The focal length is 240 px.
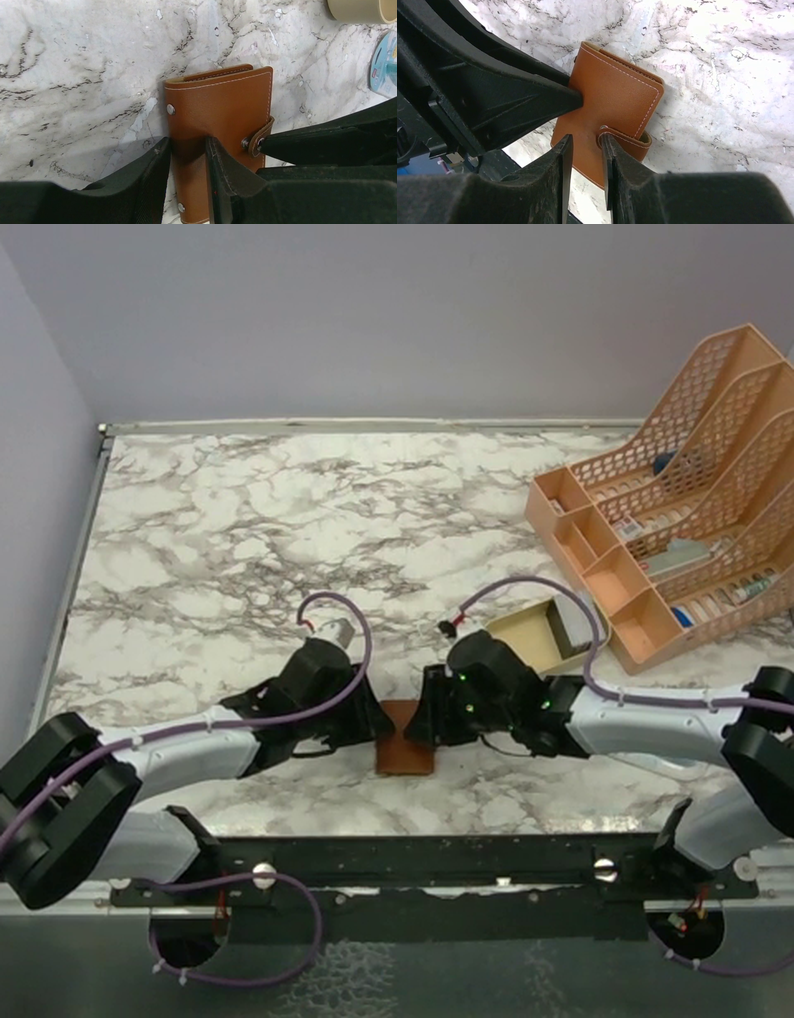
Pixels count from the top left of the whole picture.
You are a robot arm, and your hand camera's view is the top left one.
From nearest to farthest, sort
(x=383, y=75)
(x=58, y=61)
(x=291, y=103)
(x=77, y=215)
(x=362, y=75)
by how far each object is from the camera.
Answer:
(x=77, y=215)
(x=58, y=61)
(x=291, y=103)
(x=362, y=75)
(x=383, y=75)

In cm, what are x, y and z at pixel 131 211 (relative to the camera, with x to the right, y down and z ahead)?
(-1.8, 2.6, 6.2)

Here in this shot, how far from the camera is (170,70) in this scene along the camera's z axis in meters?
0.139

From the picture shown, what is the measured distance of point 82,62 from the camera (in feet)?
0.365

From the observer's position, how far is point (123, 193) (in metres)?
0.063

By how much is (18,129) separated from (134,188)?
2.76 inches

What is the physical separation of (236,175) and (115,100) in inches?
3.00

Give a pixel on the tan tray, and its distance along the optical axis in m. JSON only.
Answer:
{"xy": [357, 7], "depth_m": 0.184}

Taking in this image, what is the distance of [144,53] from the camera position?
127mm

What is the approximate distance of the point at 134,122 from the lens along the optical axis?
0.444ft

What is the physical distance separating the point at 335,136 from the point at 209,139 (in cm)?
7.7

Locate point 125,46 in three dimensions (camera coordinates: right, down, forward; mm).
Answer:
(-37, -34, 120)

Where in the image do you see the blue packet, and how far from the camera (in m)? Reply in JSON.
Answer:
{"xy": [387, 69], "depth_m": 0.330}

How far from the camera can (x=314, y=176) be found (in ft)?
0.411

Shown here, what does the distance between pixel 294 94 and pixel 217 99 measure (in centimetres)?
10.9

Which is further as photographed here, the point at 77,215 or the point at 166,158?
the point at 166,158

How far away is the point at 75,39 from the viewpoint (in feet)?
0.350

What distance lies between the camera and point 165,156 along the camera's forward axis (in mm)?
124

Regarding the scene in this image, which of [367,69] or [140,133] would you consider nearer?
[140,133]
